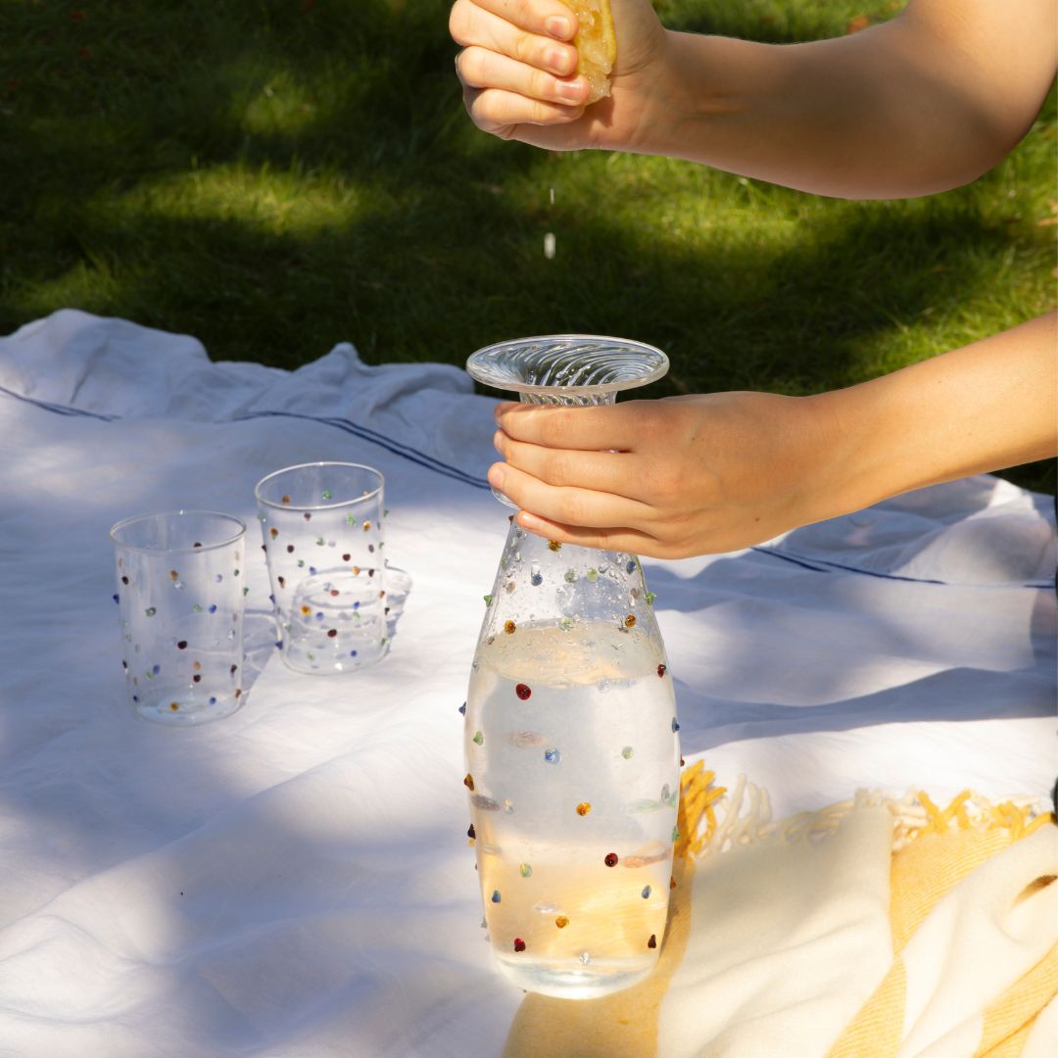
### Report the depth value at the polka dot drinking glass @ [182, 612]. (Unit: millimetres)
About 1192 millimetres

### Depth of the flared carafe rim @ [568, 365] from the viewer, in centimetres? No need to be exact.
About 96 centimetres

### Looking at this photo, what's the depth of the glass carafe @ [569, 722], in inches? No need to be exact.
About 37 inches

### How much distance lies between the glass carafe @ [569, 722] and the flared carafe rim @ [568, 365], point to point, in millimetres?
About 151 millimetres

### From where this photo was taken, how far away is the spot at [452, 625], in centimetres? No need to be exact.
About 133 centimetres

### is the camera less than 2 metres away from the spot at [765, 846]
Yes

